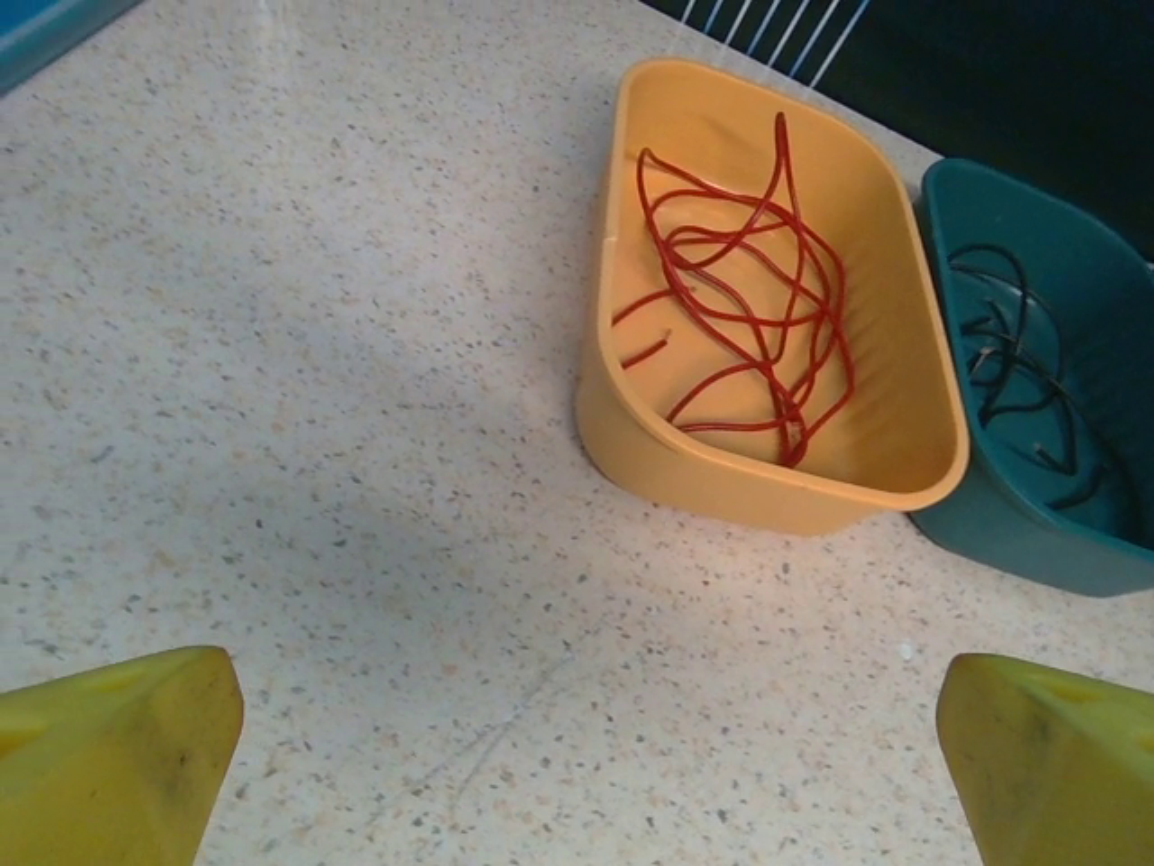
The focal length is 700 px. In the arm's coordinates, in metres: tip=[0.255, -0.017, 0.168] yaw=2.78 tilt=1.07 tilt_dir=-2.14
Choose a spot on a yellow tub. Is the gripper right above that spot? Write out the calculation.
Yellow tub: at (891, 451)
Spot straight below the gripper: (415, 794)
Offset right in the image ~ 0.191 m
Offset up in the image ~ 0.143 m
Image right, in the arm's axes = (cos(yaw), sin(yaw)) = (cos(2.78), sin(2.78)) = (-0.935, 0.354)
Image up, in the arm's axes = (-sin(yaw), cos(yaw)) = (-0.354, -0.935)
Move = offset right * image right + offset up * image up = 0.191 * (-0.935, 0.354) + 0.143 * (-0.354, -0.935) = (-0.229, -0.066) m
New position = tip + move = (0.255, -0.017) + (-0.229, -0.066) = (0.026, -0.083) m
Distance to move = sqrt((-0.229)**2 + (-0.066)**2) = 0.238 m
Lined up (within 0.02 m)? 0.238 >= 0.02, so no
